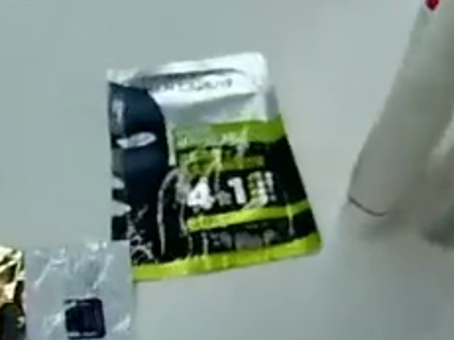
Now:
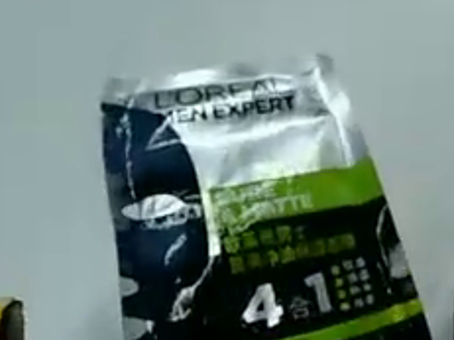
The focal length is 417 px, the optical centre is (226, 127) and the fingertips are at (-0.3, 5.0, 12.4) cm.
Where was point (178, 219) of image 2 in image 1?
[151, 146]
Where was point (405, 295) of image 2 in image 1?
[297, 198]
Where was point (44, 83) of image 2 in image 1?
[69, 71]
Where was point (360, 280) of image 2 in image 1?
[266, 185]
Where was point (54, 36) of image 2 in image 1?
[75, 43]
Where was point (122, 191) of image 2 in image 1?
[117, 132]
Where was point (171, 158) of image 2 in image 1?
[149, 112]
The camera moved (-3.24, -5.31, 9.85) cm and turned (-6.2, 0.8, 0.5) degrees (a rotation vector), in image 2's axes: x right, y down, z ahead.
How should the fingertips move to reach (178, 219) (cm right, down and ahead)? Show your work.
Match in image 1: (151, 146)
Lens distortion: small
With the camera's turn undone = (151, 146) rotated by (6.2, -0.8, -0.5) degrees = (145, 102)
Shift in y = 102 - 219 = -117 px
Pixels from centre = 102 - 127 = -25 px
Depth = (focal length * move down - pixels from centre * move ahead) / shift = (417 * (-5.31) - (-25) * 9.85) / (-117) = (-2214.27 - (-246.25)) / (-117) = -1968.02 / (-117) = 16.8 cm
Right of the camera = (x - centre x) * depth / focal length = (178 - 226) * 16.8 / 417 = -1.9 cm
Down from the camera = (y - centre y) * depth / focal length = (219 - 127) * 16.8 / 417 = 3.7 cm
From the fingertips = (right, down, depth) - fingertips = (-1.9, 3.7, 16.8) - (-0.3, 5.0, 12.4) = (-1.6, -1.3, 4.4) cm
If I closed now, would that point be between the fingertips? no
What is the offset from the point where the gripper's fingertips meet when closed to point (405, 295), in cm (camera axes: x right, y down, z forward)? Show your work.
Match in image 1: (297, 198)
Lens distortion: too large to triangulate
Depth by eye: about 14.9 cm
Right of the camera: about 7.3 cm
Down from the camera: about 6.9 cm
From the fingertips = (right, down, depth) - fingertips = (7.3, 6.9, 14.9) - (-0.3, 5.0, 12.4) = (7.6, 1.9, 2.5) cm
If I closed now, would that point be between the fingertips? no
